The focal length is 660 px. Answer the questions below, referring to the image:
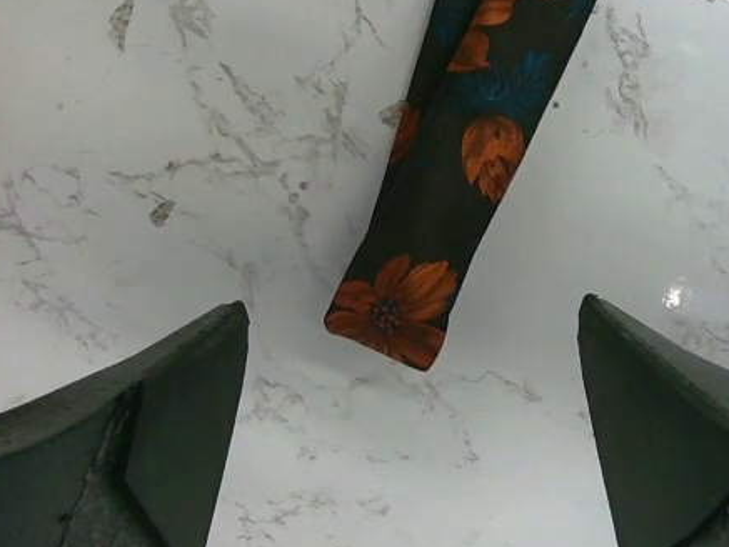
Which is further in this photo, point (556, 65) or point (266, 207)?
point (266, 207)

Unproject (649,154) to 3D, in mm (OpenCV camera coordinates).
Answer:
(91, -38, 200)

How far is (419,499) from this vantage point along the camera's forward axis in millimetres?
242

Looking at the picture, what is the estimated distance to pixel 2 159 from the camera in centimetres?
22.8

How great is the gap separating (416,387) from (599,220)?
0.278 ft

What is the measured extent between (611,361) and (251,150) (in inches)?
5.46

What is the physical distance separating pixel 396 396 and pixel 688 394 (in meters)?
0.15

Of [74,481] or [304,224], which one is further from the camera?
[304,224]

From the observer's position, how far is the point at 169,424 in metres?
0.11

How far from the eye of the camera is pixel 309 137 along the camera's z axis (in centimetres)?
21.3

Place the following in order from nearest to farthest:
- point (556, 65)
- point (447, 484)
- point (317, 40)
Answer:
point (556, 65), point (317, 40), point (447, 484)

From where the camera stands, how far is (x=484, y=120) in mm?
184

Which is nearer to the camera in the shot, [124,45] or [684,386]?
[684,386]

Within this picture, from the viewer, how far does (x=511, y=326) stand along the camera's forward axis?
0.724 ft

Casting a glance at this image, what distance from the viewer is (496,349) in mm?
223

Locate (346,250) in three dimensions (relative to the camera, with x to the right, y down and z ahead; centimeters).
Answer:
(-0.6, -0.8, 22.1)

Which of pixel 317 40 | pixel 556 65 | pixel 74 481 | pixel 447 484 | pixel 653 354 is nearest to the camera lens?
pixel 74 481

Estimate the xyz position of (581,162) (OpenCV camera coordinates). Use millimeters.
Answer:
(69, -36, 203)

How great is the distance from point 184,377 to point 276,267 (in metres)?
0.11

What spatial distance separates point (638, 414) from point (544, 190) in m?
0.11

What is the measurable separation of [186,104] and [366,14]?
0.07 metres

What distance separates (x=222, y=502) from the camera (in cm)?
25.3

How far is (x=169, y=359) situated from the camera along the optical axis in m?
0.11
